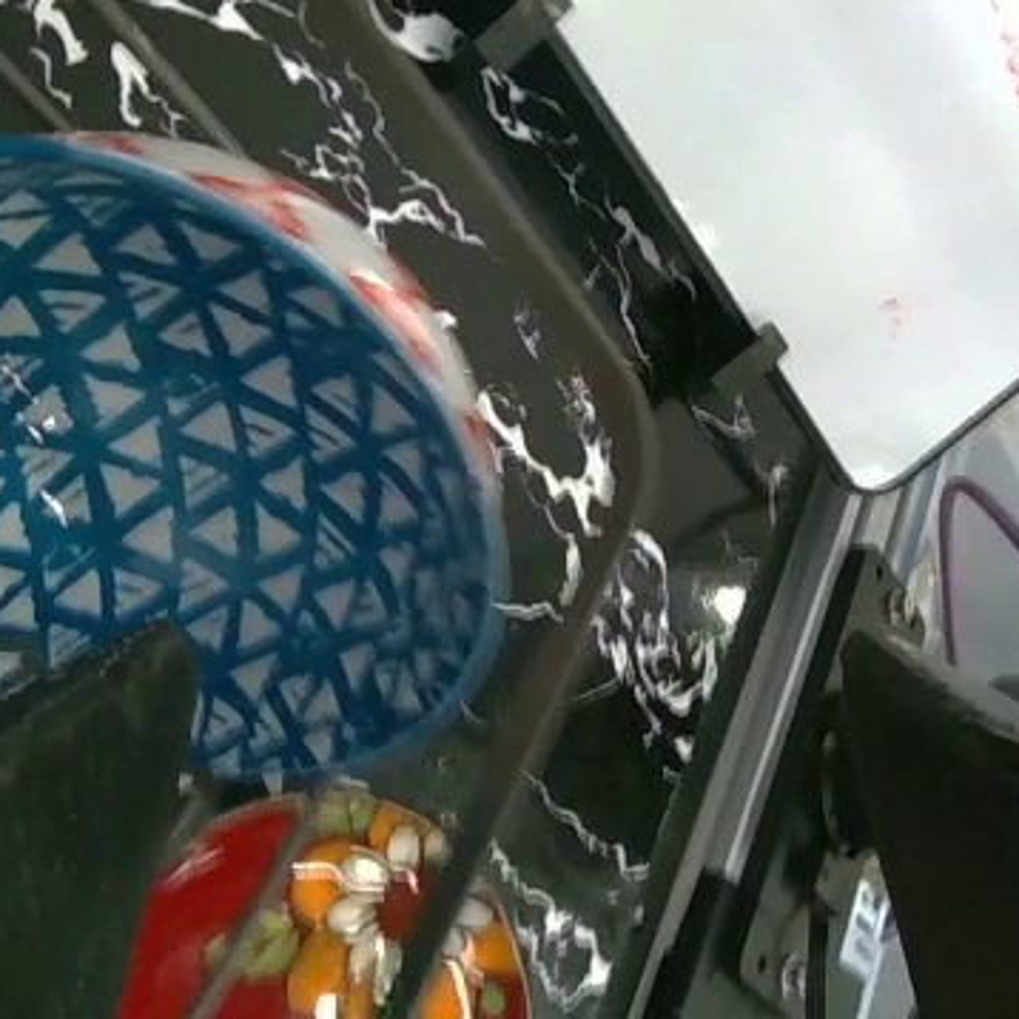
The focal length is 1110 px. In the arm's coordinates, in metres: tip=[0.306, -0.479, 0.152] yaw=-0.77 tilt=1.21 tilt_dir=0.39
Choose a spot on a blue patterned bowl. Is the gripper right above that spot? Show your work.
Blue patterned bowl: pixel (106, 382)
Where the gripper would land: (217, 656)
Gap right in the picture ≈ -0.021 m
Gap up in the picture ≈ 0.048 m
Picture right, in the arm's axes = (cos(yaw), sin(yaw)) = (cos(-0.77), sin(-0.77)) = (0.718, -0.696)
Picture up, in the arm's axes = (-sin(yaw), cos(yaw)) = (0.696, 0.718)
Move = gap right × picture right + gap up × picture up = -0.021 × (0.718, -0.696) + 0.048 × (0.696, 0.718) = (0.018, 0.049) m
Target = tip + move = (0.306, -0.479) + (0.018, 0.049) = (0.324, -0.430) m
Length of the move = √(0.018² + 0.049²) = 0.052 m
Lined up (within 0.02 m)? 0.052 ≥ 0.02, so no
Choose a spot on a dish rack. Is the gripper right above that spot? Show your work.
Dish rack: pixel (536, 693)
Where the gripper would land: (217, 656)
Gap right in the picture ≈ 0.153 m
Gap up in the picture ≈ -0.006 m
Picture right, in the arm's axes = (cos(yaw), sin(yaw)) = (cos(-0.77), sin(-0.77)) = (0.718, -0.696)
Picture up, in the arm's axes = (-sin(yaw), cos(yaw)) = (0.696, 0.718)
Move = gap right × picture right + gap up × picture up = 0.153 × (0.718, -0.696) + (-0.006) × (0.696, 0.718) = (0.106, -0.111) m
Target = tip + move = (0.306, -0.479) + (0.106, -0.111) = (0.412, -0.590) m
Length of the move = √(0.106² + (-0.111)²) = 0.153 m
Lined up (within 0.02 m)? 0.153 ≥ 0.02, so no
